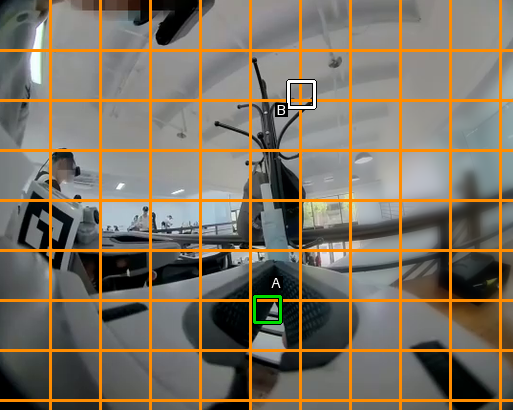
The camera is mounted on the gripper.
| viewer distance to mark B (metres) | 2.71 |
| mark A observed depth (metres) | 0.09 |
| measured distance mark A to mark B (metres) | 3.85 |
